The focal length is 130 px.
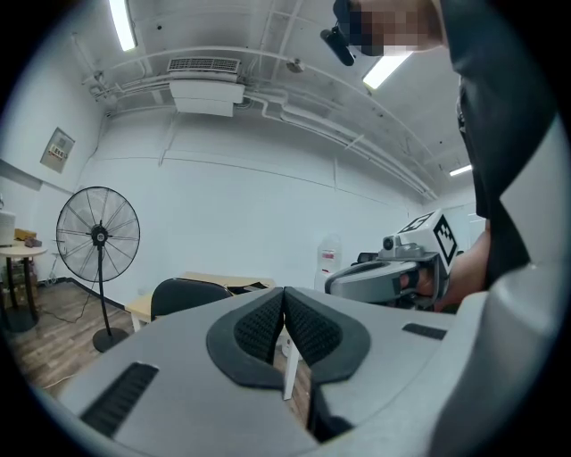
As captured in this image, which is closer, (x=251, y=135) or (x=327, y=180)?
(x=251, y=135)

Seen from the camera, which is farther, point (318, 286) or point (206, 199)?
point (318, 286)

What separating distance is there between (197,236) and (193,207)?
381 mm

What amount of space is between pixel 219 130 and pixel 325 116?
188.9 cm

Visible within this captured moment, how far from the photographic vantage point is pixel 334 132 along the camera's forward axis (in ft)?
5.749

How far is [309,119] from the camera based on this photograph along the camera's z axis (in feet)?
5.076

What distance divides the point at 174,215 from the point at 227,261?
2.936 ft

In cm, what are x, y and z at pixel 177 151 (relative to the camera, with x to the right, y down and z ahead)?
(-154.0, -107.3, 151.0)

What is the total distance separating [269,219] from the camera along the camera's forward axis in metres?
1.790

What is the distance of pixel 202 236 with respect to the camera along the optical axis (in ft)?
4.939

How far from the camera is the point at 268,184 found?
1.849 metres

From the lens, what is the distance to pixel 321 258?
1.845 meters

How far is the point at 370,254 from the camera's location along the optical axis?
1779mm

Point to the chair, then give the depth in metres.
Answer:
(183, 295), 0.531 metres

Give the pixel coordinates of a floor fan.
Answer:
[99, 237]

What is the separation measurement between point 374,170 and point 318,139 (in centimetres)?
154.9

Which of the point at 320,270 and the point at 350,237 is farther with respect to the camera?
the point at 350,237

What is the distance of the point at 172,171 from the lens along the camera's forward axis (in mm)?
1466

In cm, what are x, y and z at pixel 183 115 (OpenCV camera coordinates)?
(-169.5, -184.7, 156.2)
